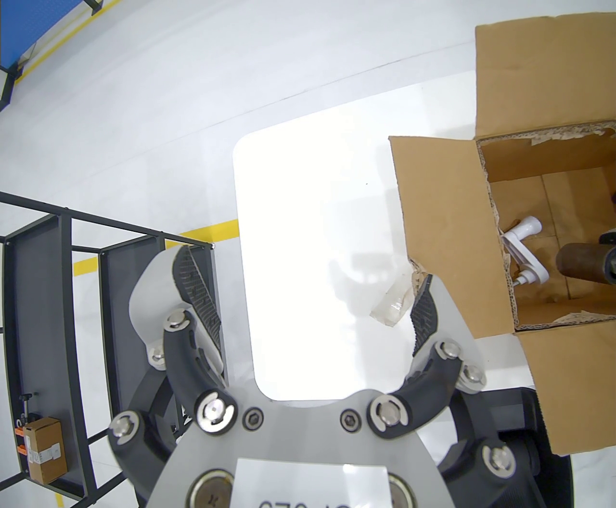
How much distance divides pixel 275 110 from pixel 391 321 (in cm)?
128.2

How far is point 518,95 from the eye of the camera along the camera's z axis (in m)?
0.229

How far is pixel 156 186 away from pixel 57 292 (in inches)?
38.78

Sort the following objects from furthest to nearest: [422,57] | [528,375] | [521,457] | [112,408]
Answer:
[422,57] > [112,408] > [521,457] > [528,375]

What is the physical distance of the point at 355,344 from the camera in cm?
43.1

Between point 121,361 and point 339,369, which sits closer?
point 339,369

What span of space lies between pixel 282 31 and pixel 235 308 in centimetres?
163.1

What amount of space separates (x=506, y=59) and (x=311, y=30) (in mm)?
1523

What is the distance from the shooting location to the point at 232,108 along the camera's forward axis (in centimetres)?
131.7

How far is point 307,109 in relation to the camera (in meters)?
1.202

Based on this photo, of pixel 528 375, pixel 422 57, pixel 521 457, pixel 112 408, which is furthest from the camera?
pixel 422 57

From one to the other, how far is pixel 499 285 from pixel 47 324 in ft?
3.303

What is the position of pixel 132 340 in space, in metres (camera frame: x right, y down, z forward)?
(-0.704, 0.345, 0.941)

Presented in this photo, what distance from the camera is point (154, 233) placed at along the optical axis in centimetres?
88.7

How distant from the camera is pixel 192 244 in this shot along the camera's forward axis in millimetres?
1127

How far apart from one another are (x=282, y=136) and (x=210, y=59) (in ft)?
4.736

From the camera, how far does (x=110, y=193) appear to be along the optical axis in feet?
4.924

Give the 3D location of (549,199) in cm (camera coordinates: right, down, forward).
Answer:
(43.8, -10.3, 36.9)

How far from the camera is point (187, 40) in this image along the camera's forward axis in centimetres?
147.9

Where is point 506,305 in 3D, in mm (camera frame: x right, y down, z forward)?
(227, 52, 241)

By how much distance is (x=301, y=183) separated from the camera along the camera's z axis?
0.493 metres

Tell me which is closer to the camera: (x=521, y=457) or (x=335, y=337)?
(x=335, y=337)
